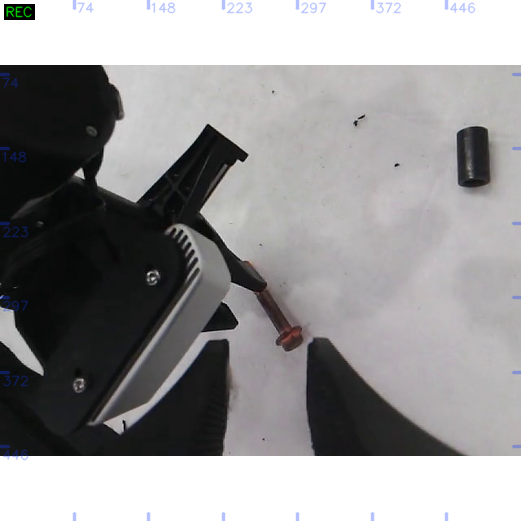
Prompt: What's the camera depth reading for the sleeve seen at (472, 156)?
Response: 23.3 cm

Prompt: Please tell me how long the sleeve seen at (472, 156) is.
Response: 3.5 cm

